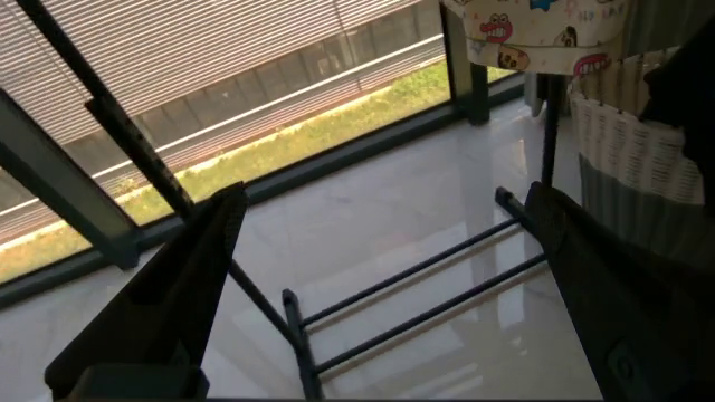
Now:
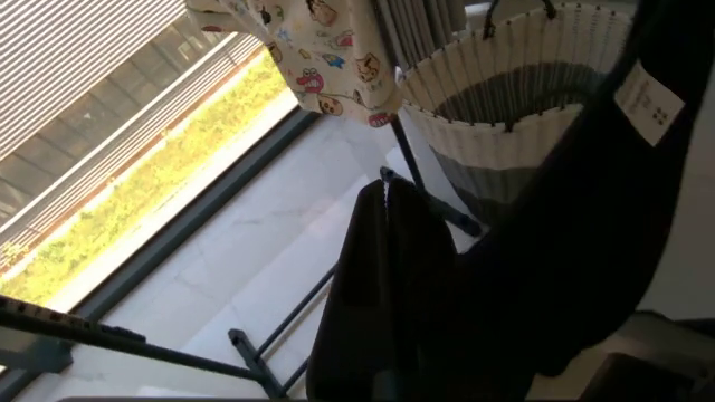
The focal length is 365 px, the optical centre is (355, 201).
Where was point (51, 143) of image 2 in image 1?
[190, 108]
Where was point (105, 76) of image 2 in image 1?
[254, 66]
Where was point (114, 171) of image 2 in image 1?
[225, 146]
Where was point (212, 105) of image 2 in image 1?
[326, 118]
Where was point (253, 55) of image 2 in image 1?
[379, 86]
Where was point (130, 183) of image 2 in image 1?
[233, 161]
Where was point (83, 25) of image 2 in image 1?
[254, 20]
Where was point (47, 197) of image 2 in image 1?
[166, 150]
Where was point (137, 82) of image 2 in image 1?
[275, 80]
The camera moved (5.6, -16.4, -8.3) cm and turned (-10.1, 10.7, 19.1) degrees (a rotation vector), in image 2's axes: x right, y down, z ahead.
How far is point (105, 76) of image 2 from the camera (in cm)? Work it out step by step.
Same point in image 1: (254, 66)
Lens distortion: small
With the camera's turn undone = (254, 66) rotated by (10.1, -10.7, -19.1) degrees = (106, 34)
Parallax in y = 34 − 76 = -42 px
Pixels from centre = 34 − 201 = -167 px
Depth = (focal length × move down − pixels from centre × move ahead) / parallax = (365 × (-16.4) − (-167) × (-8.3)) / (-42) = (-5986 − 1386.1) / (-42) = -7372.1 / (-42) = 175.5 cm
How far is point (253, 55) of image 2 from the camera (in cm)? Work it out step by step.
Same point in image 1: (379, 86)
Lens distortion: small
With the camera's turn undone = (379, 86) rotated by (10.1, -10.7, -19.1) degrees = (257, 19)
Parallax in y = 19 − 55 = -36 px
Pixels from centre = 19 − 201 = -182 px
Depth = (focal length × move down − pixels from centre × move ahead) / parallax = (365 × (-16.4) − (-182) × (-8.3)) / (-36) = (-5986 − 1510.6) / (-36) = -7496.6 / (-36) = 208.2 cm
